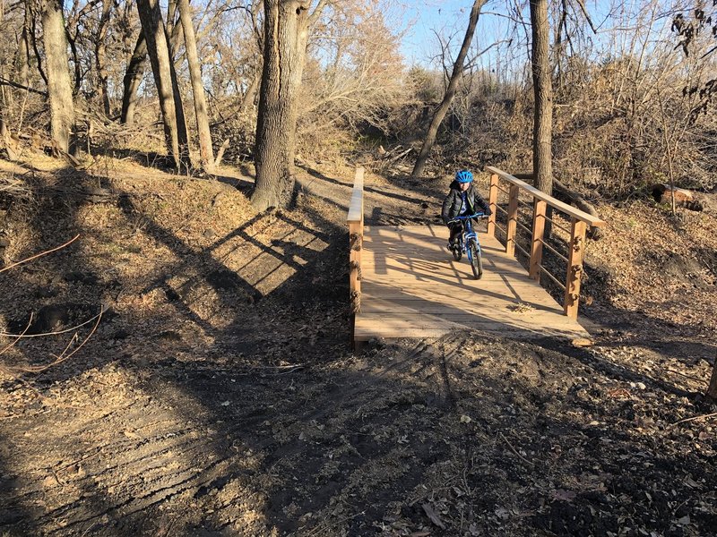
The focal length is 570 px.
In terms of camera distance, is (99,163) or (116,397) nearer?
(116,397)

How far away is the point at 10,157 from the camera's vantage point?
1234 cm

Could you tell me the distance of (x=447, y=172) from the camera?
16938mm

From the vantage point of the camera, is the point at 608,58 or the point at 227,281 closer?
the point at 227,281

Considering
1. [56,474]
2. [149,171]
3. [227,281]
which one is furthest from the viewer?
[149,171]

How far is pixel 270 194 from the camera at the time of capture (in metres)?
11.8

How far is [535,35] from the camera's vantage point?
35.0 ft

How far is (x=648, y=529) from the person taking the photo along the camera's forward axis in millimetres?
3131

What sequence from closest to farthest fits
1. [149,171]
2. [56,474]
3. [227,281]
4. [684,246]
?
[56,474], [227,281], [684,246], [149,171]

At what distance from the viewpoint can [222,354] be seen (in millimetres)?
7164

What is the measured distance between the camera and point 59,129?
1300cm

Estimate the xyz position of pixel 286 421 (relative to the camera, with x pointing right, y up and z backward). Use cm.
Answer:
(-58, -122, -455)

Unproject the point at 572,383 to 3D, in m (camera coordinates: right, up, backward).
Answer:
(1.85, -1.00, -4.93)

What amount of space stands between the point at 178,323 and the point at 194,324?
0.23 metres

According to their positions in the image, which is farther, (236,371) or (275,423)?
(236,371)

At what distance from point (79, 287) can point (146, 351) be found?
2.63m

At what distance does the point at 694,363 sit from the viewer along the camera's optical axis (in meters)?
5.27

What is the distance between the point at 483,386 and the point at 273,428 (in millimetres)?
1809

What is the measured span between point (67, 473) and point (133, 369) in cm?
235

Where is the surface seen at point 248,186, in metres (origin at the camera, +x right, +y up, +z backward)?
(-2.44, 1.82, -12.68)

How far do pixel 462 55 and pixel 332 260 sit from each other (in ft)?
27.4

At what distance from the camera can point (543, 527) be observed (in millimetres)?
3188

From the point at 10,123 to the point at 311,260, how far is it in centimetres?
815
